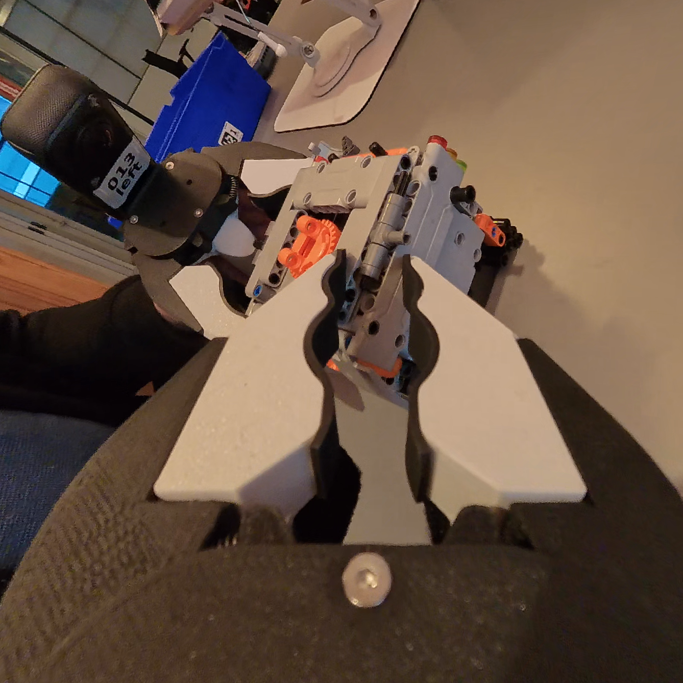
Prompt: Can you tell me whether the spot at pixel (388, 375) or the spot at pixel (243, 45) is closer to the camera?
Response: spot at pixel (388, 375)

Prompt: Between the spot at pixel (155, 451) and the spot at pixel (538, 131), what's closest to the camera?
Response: spot at pixel (155, 451)

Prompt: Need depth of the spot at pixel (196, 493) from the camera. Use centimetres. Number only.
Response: 6.8

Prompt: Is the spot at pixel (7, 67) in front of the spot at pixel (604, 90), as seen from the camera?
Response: no

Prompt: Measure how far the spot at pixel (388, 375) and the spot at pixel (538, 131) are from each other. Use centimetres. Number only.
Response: 18.9

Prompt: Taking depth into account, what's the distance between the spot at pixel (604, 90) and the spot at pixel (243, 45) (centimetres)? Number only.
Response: 476.6

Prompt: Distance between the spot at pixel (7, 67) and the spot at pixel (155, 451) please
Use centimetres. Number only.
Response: 707.8

